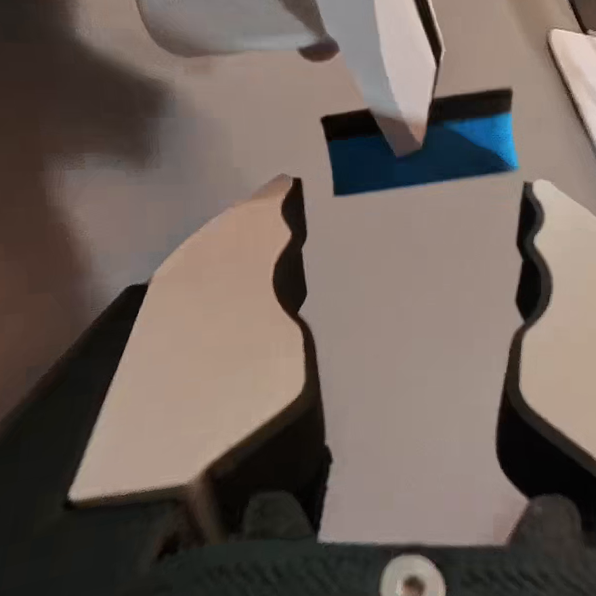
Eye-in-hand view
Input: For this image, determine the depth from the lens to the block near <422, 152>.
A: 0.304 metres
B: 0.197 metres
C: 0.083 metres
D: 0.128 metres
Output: D: 0.128 metres
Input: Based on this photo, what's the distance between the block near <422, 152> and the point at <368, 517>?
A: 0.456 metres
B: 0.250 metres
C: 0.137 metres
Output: C: 0.137 metres
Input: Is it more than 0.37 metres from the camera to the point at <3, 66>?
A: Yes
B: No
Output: B: No
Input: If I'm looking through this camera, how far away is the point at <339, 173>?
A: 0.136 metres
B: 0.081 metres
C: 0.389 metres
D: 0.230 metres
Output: A: 0.136 metres
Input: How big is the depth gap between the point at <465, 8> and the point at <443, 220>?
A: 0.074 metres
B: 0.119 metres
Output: A: 0.074 metres
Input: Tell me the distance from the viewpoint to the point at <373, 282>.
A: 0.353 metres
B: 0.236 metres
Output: B: 0.236 metres
